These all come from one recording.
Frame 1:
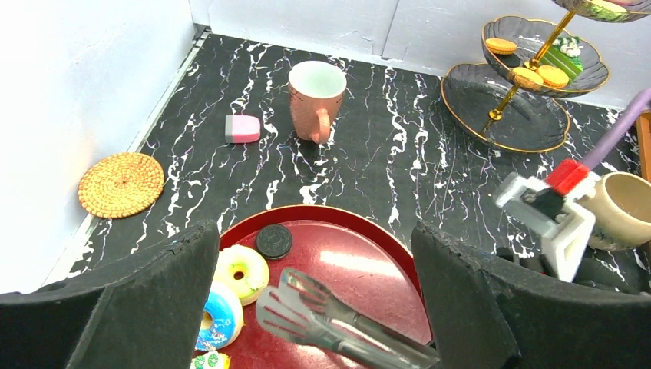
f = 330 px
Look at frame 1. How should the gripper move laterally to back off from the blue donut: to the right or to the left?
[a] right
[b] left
a
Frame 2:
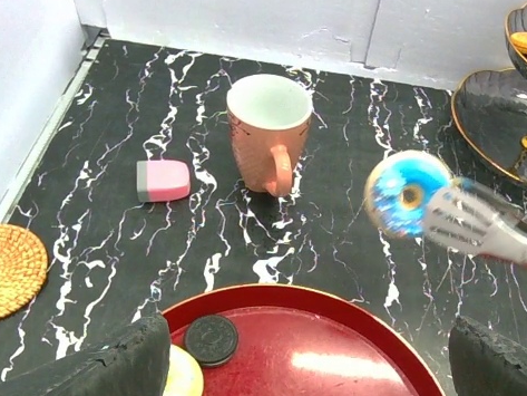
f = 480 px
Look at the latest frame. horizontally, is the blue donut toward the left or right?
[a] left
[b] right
b
